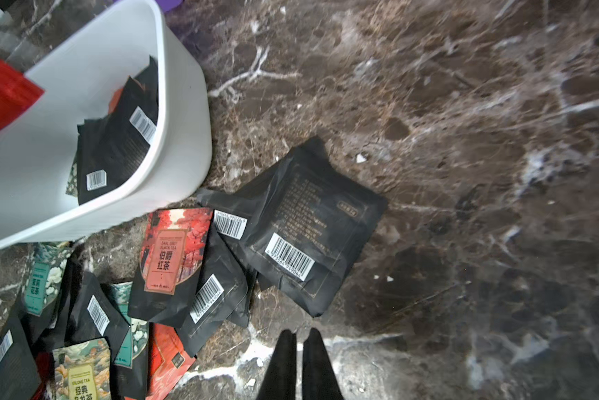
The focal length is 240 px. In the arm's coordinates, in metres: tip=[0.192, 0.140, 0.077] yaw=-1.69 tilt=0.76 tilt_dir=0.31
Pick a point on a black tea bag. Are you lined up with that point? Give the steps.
Black tea bag: pixel (314, 220)
Spot straight below the gripper: (334, 306)
Offset right in the picture ≈ -0.011 m
Offset up in the picture ≈ 0.054 m
Picture right, in the arm's axes = (cos(yaw), sin(yaw)) = (cos(-1.69), sin(-1.69)) = (-0.119, -0.993)
Picture up, in the arm's axes = (-sin(yaw), cos(yaw)) = (0.993, -0.119)
Move = offset right × picture right + offset up × picture up = -0.011 × (-0.119, -0.993) + 0.054 × (0.993, -0.119) = (0.055, 0.004) m
Goal = tip + move = (0.192, 0.140) + (0.055, 0.004) = (0.247, 0.144) m
Distance to move = √(0.055² + 0.004²) = 0.055 m
Lined up (within 0.02 m)? 0.055 ≥ 0.02, so no
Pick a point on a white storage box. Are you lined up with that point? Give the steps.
White storage box: pixel (26, 211)
Spot straight below the gripper: (334, 306)
Offset right in the picture ≈ -0.305 m
Offset up in the picture ≈ 0.070 m
Picture right, in the arm's axes = (cos(yaw), sin(yaw)) = (cos(-1.69), sin(-1.69)) = (-0.119, -0.993)
Picture up, in the arm's axes = (-sin(yaw), cos(yaw)) = (0.993, -0.119)
Move = offset right × picture right + offset up × picture up = -0.305 × (-0.119, -0.993) + 0.070 × (0.993, -0.119) = (0.106, 0.295) m
Goal = tip + move = (0.192, 0.140) + (0.106, 0.295) = (0.298, 0.435) m
Distance to move = √(0.106² + 0.295²) = 0.313 m
Lined up (within 0.02 m)? 0.313 ≥ 0.02, so no
